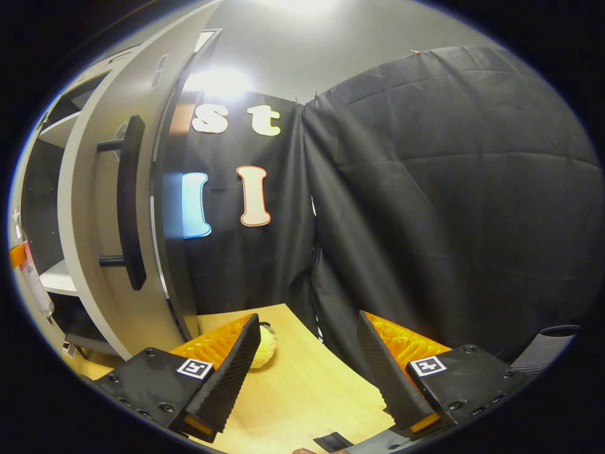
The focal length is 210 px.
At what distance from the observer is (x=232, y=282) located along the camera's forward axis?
81.3 cm

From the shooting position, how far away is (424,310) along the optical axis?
556 mm

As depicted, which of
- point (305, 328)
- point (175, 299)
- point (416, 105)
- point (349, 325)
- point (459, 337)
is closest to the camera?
point (175, 299)

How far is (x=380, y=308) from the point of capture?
696 mm

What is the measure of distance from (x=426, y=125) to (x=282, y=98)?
0.959 m

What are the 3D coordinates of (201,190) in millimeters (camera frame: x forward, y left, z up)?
(694, 388, 163)

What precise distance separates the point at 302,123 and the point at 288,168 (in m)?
0.366

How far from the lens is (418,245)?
0.581 m

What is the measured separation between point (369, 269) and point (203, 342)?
749 mm

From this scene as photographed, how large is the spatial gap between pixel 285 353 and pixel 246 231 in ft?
1.867

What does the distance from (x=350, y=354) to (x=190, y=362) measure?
3.335 ft

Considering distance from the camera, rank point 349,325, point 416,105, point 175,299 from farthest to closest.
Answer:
point 349,325
point 416,105
point 175,299

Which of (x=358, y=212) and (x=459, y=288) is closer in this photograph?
(x=459, y=288)

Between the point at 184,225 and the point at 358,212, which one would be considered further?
the point at 358,212

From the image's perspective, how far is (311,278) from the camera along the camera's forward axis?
1043mm

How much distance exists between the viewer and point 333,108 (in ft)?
2.778

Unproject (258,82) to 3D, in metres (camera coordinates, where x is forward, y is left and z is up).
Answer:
(0.974, 0.294, 1.074)

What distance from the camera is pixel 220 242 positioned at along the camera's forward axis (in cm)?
76.3

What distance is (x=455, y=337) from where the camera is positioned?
0.433m

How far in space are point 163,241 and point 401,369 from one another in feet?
1.171

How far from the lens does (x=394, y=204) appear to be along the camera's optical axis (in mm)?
647

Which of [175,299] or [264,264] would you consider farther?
[264,264]

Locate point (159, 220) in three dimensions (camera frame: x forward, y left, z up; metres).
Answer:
(0.271, 0.237, 0.014)
